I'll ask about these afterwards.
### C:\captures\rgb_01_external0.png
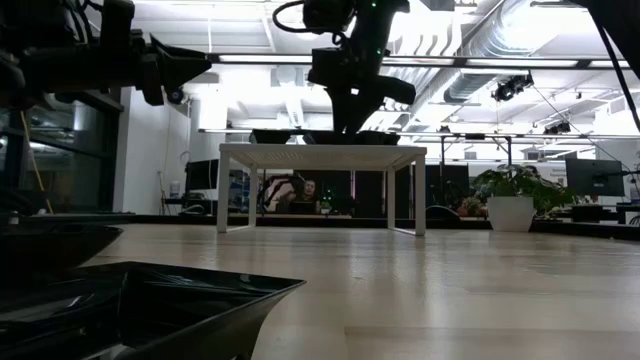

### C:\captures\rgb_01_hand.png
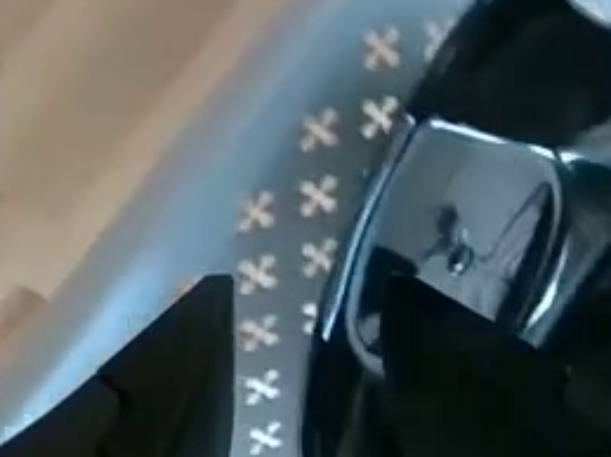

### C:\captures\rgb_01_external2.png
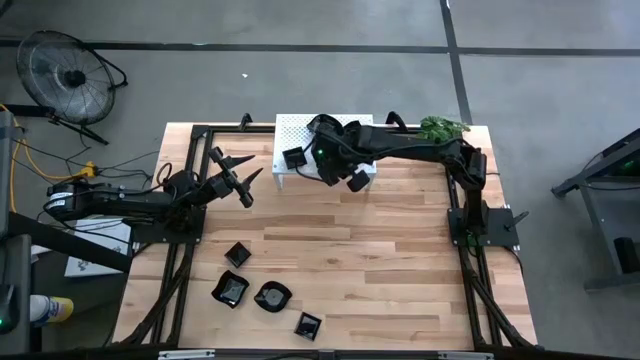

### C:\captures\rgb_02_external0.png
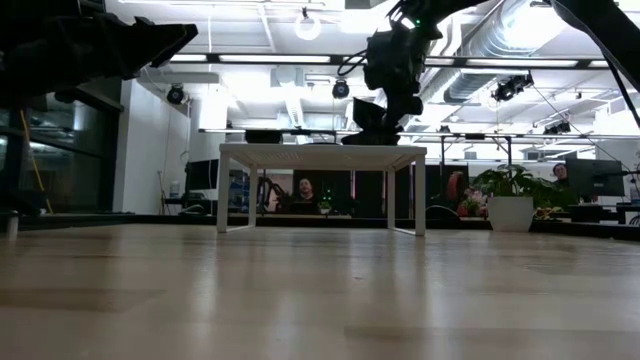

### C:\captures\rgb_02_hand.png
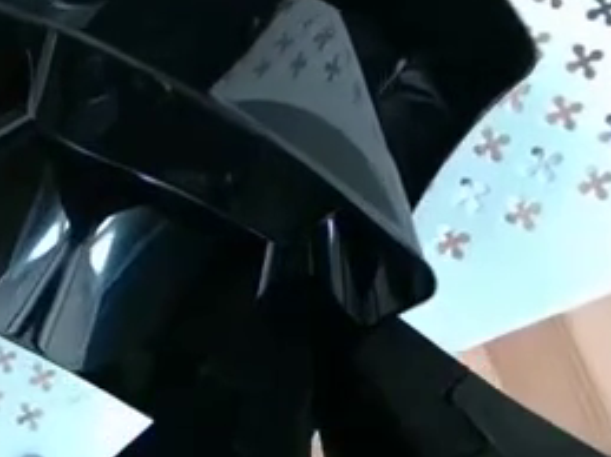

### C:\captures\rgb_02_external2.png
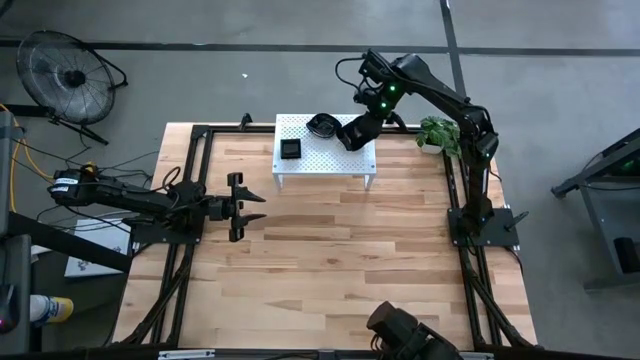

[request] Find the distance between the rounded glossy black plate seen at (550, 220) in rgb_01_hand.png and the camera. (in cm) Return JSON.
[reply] {"answer_cm": 14.0}
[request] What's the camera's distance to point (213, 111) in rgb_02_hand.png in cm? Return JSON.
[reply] {"answer_cm": 9.1}
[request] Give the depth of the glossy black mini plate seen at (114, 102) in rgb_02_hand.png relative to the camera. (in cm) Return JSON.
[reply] {"answer_cm": 9.3}
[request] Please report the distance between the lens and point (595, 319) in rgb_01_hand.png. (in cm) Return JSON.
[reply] {"answer_cm": 15.4}
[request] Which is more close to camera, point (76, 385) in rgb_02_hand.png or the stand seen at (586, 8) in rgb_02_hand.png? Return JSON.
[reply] {"answer": "stand seen at (586, 8) in rgb_02_hand.png"}
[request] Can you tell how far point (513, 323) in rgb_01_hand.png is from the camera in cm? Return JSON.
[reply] {"answer_cm": 14.6}
